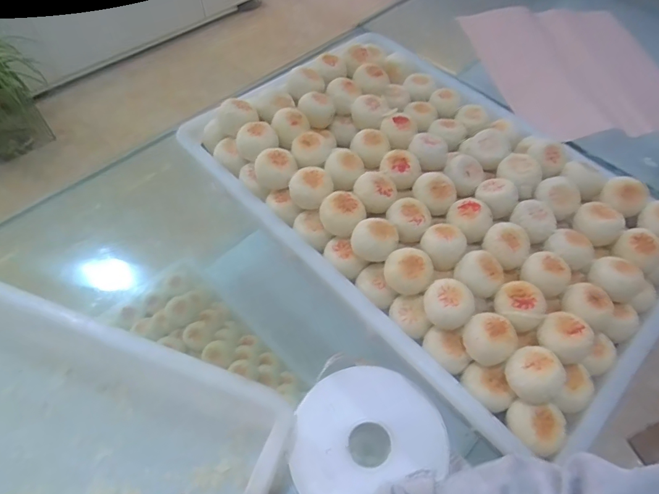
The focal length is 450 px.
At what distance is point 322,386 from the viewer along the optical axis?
43.8 centimetres

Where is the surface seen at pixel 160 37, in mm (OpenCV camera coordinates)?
(-823, -1027, 2228)

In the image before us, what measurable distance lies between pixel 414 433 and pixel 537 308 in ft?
0.542

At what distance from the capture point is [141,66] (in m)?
2.199

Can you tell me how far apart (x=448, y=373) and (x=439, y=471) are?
90 millimetres

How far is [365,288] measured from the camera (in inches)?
17.85

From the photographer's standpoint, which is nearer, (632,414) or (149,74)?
(632,414)

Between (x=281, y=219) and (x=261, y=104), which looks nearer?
(x=281, y=219)

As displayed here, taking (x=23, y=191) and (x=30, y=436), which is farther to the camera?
(x=23, y=191)

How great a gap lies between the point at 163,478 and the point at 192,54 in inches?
91.34

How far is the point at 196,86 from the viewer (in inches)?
91.04

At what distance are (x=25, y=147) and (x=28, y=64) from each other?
1.104 feet

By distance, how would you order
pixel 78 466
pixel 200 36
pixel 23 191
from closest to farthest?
1. pixel 78 466
2. pixel 23 191
3. pixel 200 36

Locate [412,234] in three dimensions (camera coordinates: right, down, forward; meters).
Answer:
(0.088, -0.013, 0.466)

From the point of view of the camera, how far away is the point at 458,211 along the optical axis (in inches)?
18.73

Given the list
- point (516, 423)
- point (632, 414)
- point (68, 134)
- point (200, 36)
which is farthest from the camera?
point (200, 36)

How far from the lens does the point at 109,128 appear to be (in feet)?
7.091

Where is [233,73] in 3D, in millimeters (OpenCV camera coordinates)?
(-493, -905, 2349)

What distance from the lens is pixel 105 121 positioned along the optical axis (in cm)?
215.1

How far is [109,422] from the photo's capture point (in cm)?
43.8

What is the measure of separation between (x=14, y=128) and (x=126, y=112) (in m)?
0.468

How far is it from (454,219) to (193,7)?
7.740 ft

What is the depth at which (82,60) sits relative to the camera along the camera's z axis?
2033 mm
